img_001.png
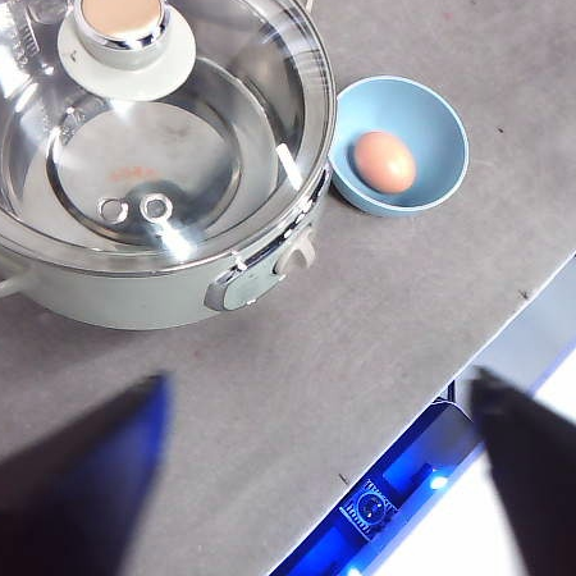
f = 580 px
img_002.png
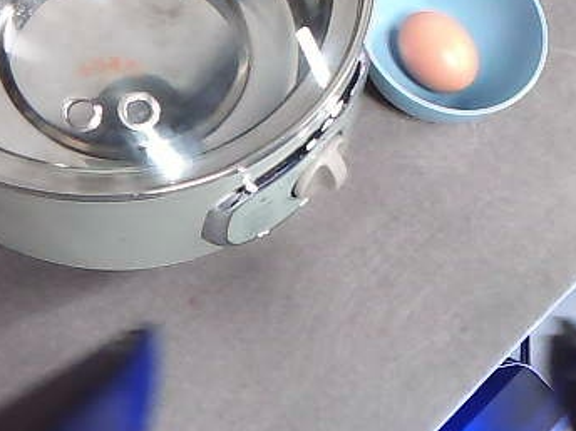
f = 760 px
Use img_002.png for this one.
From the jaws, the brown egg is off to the right as seen in the photo.
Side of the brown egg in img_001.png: right.
